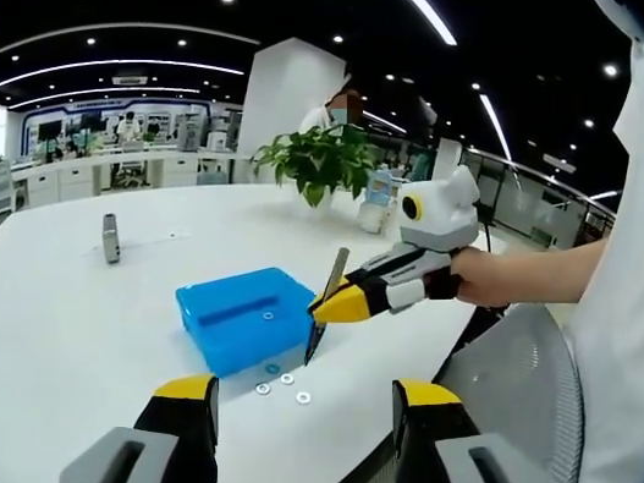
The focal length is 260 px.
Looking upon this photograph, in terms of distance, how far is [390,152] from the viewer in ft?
16.00

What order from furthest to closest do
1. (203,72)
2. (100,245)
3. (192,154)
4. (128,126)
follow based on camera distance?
(203,72) → (128,126) → (192,154) → (100,245)

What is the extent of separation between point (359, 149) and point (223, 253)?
507 mm

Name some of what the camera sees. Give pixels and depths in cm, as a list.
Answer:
- washers [286, 380]: 25.6 cm
- potted plant [319, 164]: 67.8 cm

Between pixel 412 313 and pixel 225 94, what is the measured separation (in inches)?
216.67

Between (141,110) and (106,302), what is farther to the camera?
(141,110)

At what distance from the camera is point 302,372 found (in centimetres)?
27.2

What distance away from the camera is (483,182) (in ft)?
15.47

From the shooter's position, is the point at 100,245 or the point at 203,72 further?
the point at 203,72

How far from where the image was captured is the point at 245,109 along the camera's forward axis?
3136 mm

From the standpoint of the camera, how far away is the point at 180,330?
0.28 m

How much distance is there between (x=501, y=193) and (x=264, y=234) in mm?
5592

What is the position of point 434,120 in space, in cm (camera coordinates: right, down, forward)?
(97.3, -104.7, 189.7)

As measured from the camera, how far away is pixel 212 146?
2896 millimetres

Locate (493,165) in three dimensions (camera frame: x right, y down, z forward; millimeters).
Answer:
(3678, -1663, 4483)

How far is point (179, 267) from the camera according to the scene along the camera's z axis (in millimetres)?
422

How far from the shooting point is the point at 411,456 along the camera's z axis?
0.06 meters

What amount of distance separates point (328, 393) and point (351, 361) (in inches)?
2.49
